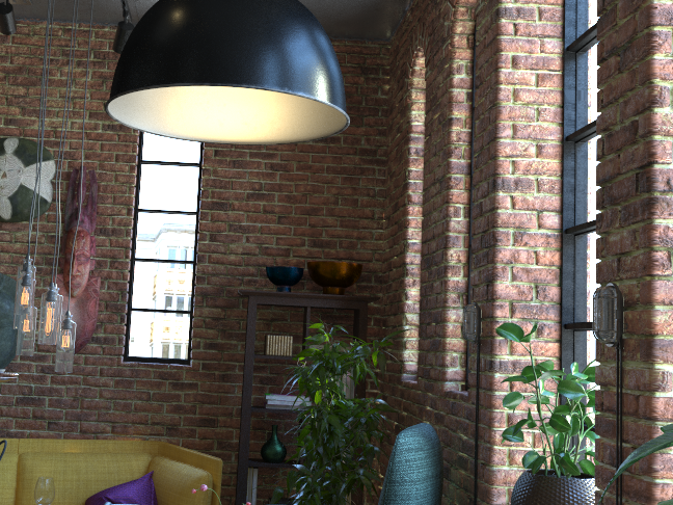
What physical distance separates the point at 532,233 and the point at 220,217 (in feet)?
8.58

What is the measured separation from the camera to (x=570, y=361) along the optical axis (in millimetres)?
3370

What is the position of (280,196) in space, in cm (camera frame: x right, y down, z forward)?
(-35, -35, 566)

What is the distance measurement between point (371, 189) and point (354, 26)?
1.01 m

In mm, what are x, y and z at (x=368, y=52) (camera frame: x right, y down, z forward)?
(196, -1271, 5821)

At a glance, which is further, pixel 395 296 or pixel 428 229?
pixel 395 296

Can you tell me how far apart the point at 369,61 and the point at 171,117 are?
3807mm

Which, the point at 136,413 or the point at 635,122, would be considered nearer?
the point at 635,122

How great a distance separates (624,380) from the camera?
7.47 feet

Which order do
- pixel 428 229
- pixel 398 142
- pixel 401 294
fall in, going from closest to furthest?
pixel 428 229 < pixel 401 294 < pixel 398 142

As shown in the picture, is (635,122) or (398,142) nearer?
(635,122)

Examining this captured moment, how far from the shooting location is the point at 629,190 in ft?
7.52

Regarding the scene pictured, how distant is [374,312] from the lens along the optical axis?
5672 millimetres

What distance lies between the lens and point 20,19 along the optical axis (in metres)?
5.56

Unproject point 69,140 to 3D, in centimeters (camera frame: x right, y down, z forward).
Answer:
(-166, -69, 554)

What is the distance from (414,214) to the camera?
5.06 m

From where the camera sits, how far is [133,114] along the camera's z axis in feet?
6.78

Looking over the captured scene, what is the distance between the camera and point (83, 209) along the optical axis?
5.42m

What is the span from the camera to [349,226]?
5700 millimetres

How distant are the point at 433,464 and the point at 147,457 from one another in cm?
237

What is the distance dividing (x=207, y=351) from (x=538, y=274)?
8.72 feet

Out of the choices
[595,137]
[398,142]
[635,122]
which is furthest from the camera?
[398,142]

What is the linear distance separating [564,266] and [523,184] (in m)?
0.33
